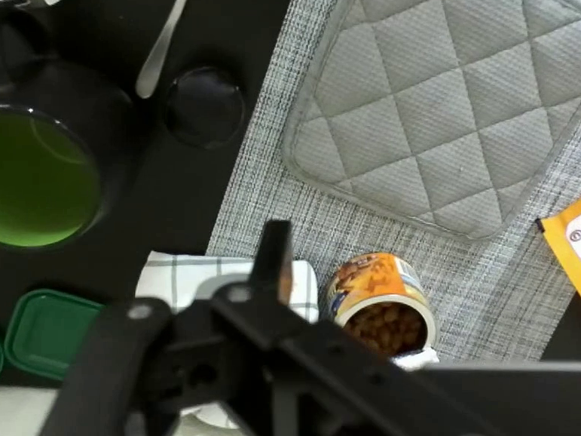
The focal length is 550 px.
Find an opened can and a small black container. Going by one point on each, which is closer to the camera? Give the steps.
Opened can: pixel (374, 277), depth ≈ 44.0 cm
Small black container: pixel (205, 105), depth ≈ 36.2 cm
Comparison: 36.2 < 44.0
Answer: small black container
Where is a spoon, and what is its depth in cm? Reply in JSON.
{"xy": [170, 32], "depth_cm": 37.9}
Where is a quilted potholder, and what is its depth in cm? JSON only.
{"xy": [450, 73], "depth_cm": 40.2}
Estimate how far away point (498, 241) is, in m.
0.480
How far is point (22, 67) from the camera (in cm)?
32.6
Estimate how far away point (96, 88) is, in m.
0.341
